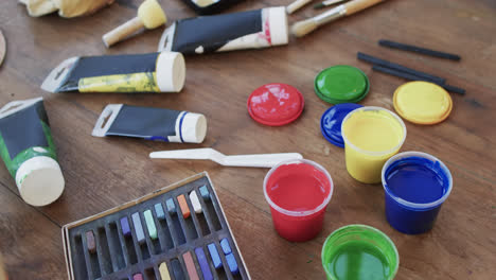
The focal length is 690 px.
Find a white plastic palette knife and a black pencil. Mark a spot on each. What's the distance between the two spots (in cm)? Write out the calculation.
White plastic palette knife: pixel (228, 159), depth: about 63.1 cm
Black pencil: pixel (415, 79), depth: about 67.1 cm
Offset across the image: about 19.8 cm
Depth offset = 67.1 - 63.1 = 4.0 cm
Total distance = sqrt(offset across the image^2 + depth offset^2) = sqrt(19.8^2 + 4.0^2) = 20.2 cm
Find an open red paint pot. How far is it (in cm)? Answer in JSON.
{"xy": [298, 197], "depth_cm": 56.4}
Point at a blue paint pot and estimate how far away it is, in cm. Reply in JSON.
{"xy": [414, 191], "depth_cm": 55.4}
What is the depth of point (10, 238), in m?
0.61
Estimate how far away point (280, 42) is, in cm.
72.7
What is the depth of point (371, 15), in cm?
74.9
